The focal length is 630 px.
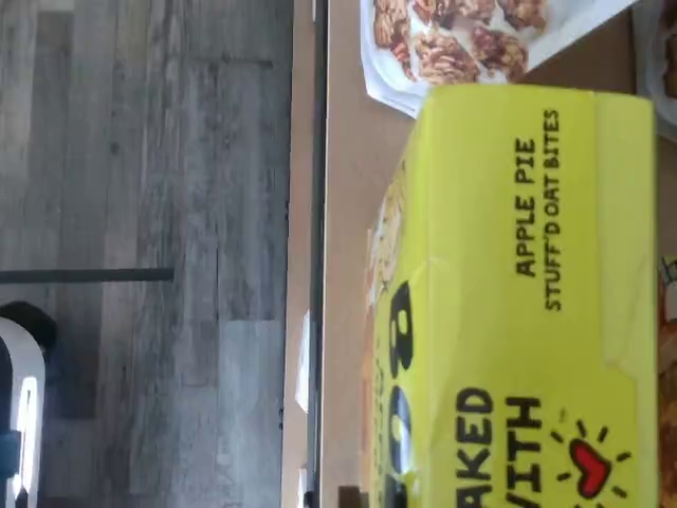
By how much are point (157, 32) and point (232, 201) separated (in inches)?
11.99

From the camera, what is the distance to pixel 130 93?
101.8cm

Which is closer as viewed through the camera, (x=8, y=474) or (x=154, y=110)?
(x=8, y=474)

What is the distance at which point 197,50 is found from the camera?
3.420ft

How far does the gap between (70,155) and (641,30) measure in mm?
897

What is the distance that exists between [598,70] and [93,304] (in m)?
0.838

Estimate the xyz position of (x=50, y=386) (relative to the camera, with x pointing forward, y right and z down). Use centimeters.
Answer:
(93.5, -43.3, 17.6)

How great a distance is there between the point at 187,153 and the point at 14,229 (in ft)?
0.918

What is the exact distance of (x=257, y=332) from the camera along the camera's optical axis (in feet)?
3.225

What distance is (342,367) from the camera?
10.66 inches

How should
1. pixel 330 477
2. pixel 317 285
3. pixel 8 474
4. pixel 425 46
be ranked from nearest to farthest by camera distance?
pixel 425 46 → pixel 330 477 → pixel 317 285 → pixel 8 474

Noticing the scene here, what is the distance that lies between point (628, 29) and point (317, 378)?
8.75 inches

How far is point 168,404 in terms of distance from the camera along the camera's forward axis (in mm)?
951

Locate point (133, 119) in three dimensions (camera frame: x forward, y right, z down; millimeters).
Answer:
(1012, -337, -231)

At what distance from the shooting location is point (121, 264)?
0.974 metres

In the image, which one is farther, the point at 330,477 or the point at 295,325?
the point at 295,325

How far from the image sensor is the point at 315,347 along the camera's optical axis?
0.293m

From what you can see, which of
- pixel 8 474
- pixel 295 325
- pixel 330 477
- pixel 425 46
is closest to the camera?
pixel 425 46

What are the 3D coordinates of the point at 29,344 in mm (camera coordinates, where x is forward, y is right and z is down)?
(692, -343, 85)

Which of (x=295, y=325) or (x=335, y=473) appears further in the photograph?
(x=295, y=325)

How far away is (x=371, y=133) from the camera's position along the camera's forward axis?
28.8 centimetres

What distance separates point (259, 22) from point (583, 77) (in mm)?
863

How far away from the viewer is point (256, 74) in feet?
3.440
